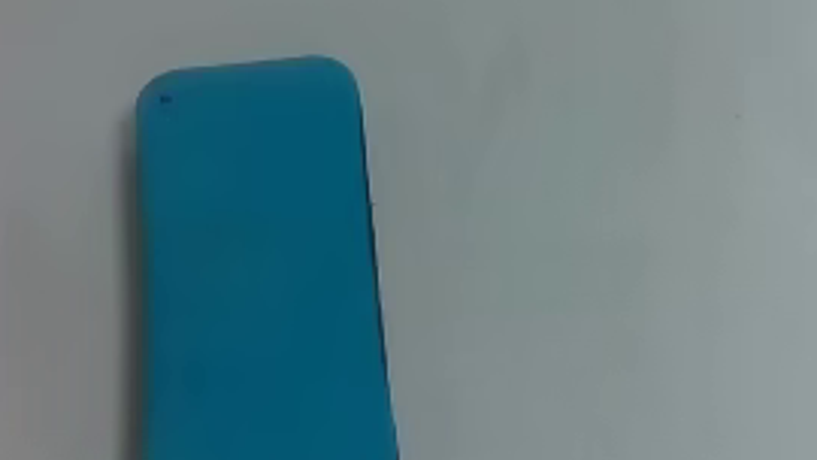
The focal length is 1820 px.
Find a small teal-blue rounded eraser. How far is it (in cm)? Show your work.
Position in the image: (264, 301)
Edges: (142, 314), (376, 290)
Apparent size = √((376 − 142)² + (314 − 290)²) = 235 px
Actual size ≈ 4.8 cm
Depth = focal length × actual size ÷ apparent size = 1820 × 4.8 ÷ 235 = 37.2 cm
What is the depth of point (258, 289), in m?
0.38
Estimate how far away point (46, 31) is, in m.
0.44
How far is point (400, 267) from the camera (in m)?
0.41
